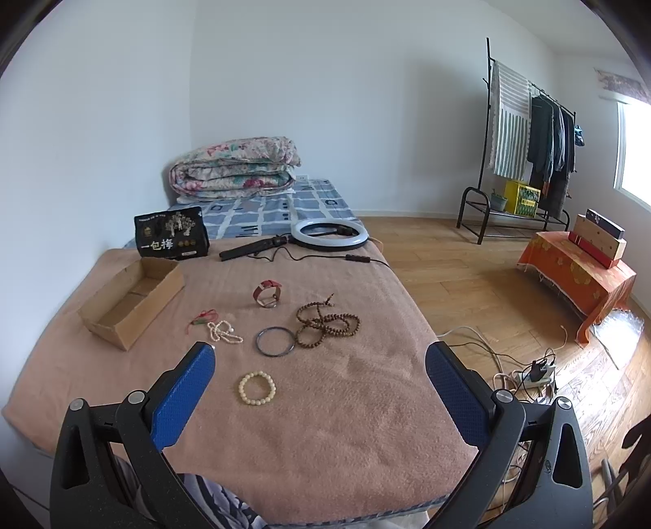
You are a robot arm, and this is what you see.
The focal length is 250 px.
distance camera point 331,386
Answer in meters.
Around 0.351 meters
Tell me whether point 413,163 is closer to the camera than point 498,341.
No
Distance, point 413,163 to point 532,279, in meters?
Around 1.254 meters
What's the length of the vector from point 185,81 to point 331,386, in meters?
Around 1.939 meters
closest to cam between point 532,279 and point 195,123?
Point 532,279
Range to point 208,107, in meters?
Around 1.374 meters
